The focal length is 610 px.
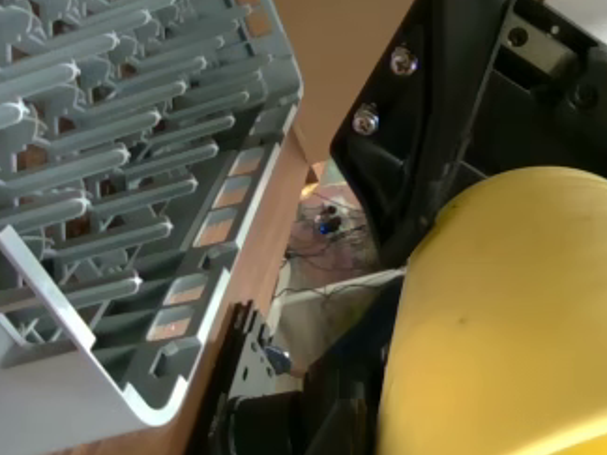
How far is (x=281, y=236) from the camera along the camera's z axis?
785 millimetres

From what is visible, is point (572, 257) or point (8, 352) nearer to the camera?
point (572, 257)

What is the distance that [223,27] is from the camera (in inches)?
24.71

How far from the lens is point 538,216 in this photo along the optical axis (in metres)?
0.097

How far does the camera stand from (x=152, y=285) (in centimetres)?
42.1

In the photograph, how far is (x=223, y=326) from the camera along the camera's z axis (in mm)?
600

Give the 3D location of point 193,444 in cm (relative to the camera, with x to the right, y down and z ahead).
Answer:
(-8.8, 17.8, 51.8)

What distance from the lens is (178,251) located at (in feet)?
1.472

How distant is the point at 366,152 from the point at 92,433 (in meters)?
0.231

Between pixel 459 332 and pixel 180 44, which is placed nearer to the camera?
pixel 459 332

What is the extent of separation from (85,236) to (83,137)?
65 mm

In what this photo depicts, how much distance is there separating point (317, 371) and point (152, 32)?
32.6cm

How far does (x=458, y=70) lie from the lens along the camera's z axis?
0.431 ft

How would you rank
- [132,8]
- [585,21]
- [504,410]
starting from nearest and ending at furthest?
1. [504,410]
2. [585,21]
3. [132,8]

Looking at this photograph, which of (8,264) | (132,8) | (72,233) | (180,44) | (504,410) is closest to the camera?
(504,410)

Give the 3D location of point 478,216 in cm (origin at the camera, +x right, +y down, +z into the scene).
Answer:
(3.2, -0.2, 10.9)

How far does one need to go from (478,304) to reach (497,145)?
101mm

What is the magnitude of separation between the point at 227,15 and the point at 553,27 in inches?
20.20

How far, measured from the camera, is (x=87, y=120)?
451mm

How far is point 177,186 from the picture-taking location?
0.482 meters

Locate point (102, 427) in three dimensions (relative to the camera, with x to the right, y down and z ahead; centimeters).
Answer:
(-9.8, 9.9, 31.6)

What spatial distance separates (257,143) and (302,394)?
0.227 meters

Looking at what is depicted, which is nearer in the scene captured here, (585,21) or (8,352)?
(585,21)
